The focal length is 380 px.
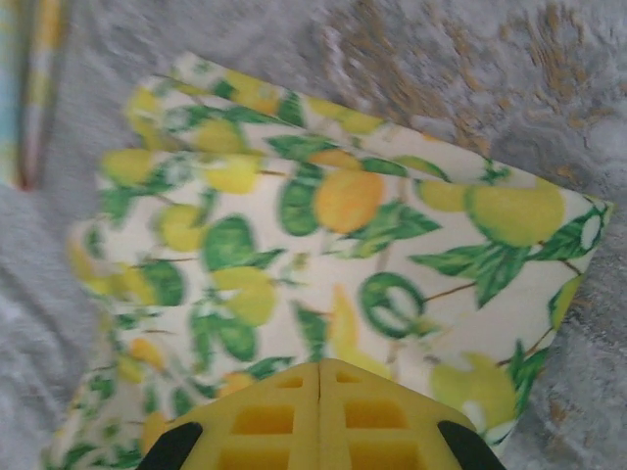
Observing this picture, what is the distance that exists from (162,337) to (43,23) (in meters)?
0.208

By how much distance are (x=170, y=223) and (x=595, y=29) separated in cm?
15.1

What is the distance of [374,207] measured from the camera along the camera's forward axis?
0.112m

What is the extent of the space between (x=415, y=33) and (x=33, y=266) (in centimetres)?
25.7

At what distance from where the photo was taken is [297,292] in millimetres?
126

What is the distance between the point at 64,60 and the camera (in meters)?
0.233

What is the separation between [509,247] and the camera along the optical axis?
99 mm

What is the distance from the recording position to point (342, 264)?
0.382 ft

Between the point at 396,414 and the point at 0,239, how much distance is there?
0.300 metres

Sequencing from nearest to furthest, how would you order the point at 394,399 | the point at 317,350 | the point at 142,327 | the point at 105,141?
the point at 394,399 < the point at 317,350 < the point at 142,327 < the point at 105,141

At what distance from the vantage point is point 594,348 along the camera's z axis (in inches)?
4.40

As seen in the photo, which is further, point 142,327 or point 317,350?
point 142,327

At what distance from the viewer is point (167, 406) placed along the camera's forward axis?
16.5 cm

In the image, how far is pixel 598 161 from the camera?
0.369ft

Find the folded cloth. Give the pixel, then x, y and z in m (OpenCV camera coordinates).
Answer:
[342, 235], at (0.008, 0.000, 0.116)

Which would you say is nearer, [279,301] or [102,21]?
[279,301]

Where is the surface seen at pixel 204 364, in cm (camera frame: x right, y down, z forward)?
(-4.3, 5.1, 14.9)

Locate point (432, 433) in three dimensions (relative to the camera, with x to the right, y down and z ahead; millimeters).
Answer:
(19, 31, 60)
